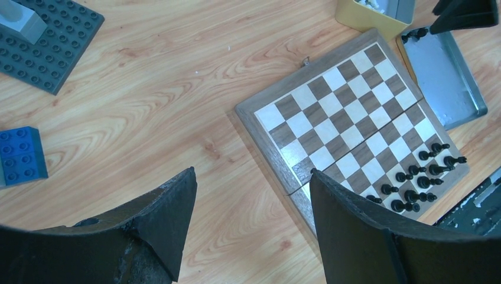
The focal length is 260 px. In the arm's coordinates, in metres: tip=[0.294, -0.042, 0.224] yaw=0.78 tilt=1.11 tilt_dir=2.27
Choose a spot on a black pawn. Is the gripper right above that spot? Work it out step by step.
Black pawn: pixel (387, 189)
Where the gripper would land: (226, 188)
Error right in the image ≈ 0.235 m
Error up in the image ≈ 0.002 m
Image right, in the arm's axes = (cos(yaw), sin(yaw)) = (cos(0.78), sin(0.78)) = (0.711, 0.703)
Image up, in the arm's axes = (-sin(yaw), cos(yaw)) = (-0.703, 0.711)
Move = error right × image right + error up × image up = 0.235 × (0.711, 0.703) + 0.002 × (-0.703, 0.711) = (0.166, 0.167) m
New position = tip + move = (0.294, -0.042) + (0.166, 0.167) = (0.460, 0.125) m
Length of the move = √(0.166² + 0.167²) = 0.235 m
Lined up (within 0.02 m)? 0.235 ≥ 0.02, so no
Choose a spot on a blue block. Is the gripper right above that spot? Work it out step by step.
Blue block: pixel (19, 140)
Where the gripper would land: (226, 188)
Error right in the image ≈ -0.246 m
Error up in the image ≈ 0.050 m
Image right, in the arm's axes = (cos(yaw), sin(yaw)) = (cos(0.78), sin(0.78)) = (0.711, 0.703)
Image up, in the arm's axes = (-sin(yaw), cos(yaw)) = (-0.703, 0.711)
Move = error right × image right + error up × image up = -0.246 × (0.711, 0.703) + 0.050 × (-0.703, 0.711) = (-0.210, -0.137) m
New position = tip + move = (0.294, -0.042) + (-0.210, -0.137) = (0.084, -0.179) m
Length of the move = √((-0.210)² + (-0.137)²) = 0.251 m
Lined up (within 0.02 m)? 0.251 ≥ 0.02, so no
